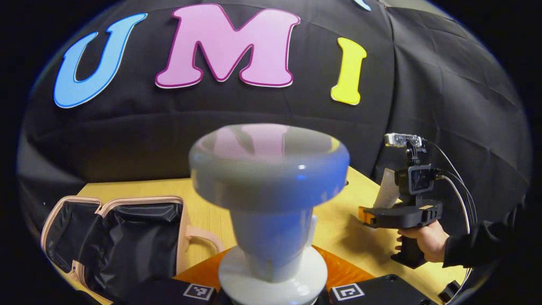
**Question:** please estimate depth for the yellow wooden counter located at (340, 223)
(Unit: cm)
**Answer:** Its depth is about 38 cm.

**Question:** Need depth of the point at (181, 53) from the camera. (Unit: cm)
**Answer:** 32 cm.

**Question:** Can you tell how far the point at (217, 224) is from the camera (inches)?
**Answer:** It's roughly 15 in from the lens.

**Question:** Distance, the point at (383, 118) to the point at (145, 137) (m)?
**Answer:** My estimate is 0.93 m.

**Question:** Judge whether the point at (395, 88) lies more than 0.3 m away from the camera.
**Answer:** yes

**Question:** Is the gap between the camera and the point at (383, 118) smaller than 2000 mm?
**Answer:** yes

